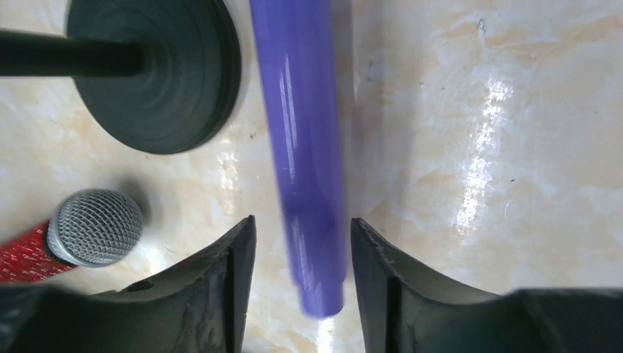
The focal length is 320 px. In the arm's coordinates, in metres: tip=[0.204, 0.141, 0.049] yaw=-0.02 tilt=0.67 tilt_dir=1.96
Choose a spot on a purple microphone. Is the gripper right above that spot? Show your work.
Purple microphone: at (291, 22)
Spot straight below the gripper: (305, 220)
Offset right in the image ~ -0.004 m
Offset up in the image ~ 0.085 m
Image right, in the arm's axes = (cos(yaw), sin(yaw)) = (cos(-0.02), sin(-0.02)) = (1.000, -0.020)
Image up, in the arm's axes = (-sin(yaw), cos(yaw)) = (0.020, 1.000)
Move = offset right * image right + offset up * image up = -0.004 * (1.000, -0.020) + 0.085 * (0.020, 1.000) = (-0.002, 0.085) m
New position = tip + move = (0.204, 0.141) + (-0.002, 0.085) = (0.202, 0.226) m
Distance to move = sqrt((-0.002)**2 + 0.085**2) = 0.085 m
Lined up (within 0.02 m)? 0.085 >= 0.02, so no
